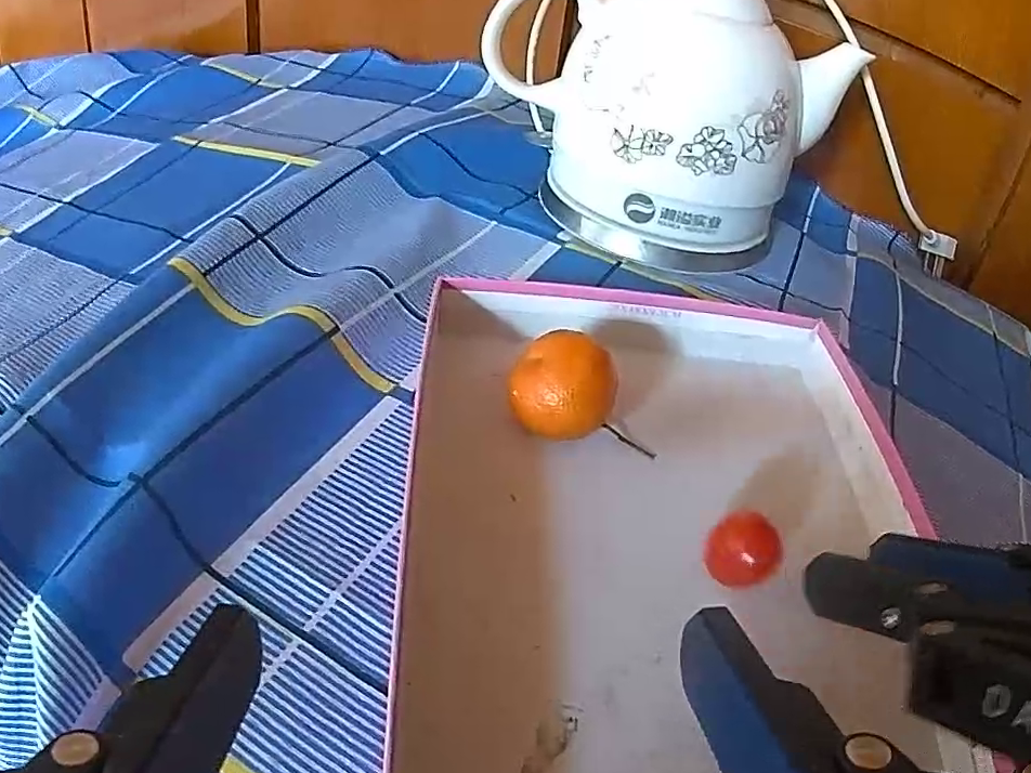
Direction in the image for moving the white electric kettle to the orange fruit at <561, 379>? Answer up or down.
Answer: down
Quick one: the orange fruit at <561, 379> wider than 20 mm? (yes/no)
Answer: yes
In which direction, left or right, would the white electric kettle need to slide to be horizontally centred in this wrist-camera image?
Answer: left
